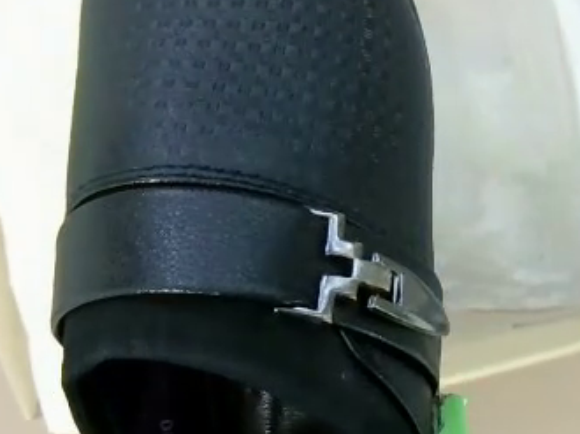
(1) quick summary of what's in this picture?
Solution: A close-up of a black shoe with a woven-look texture on the front and a buckled strap across it, with a pale background and a bit of something green at the lower right.
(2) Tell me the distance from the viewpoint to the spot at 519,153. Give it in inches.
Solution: The spot at 519,153 is at a depth of 12.0 in.
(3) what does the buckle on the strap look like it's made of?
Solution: Shiny metal
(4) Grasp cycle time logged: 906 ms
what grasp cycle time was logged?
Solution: The logged grasp cycle time was 906 ms.
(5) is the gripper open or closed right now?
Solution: Can't tell, the jaws aren't clearly visible in this view.
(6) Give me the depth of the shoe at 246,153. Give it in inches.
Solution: From where the picture was taken, the shoe at 246,153 is about 4.4 in away.
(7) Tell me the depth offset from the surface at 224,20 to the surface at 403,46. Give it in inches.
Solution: Along the depth axis, the surface at 403,46 lies beyond the surface at 224,20 by 0.8 in.
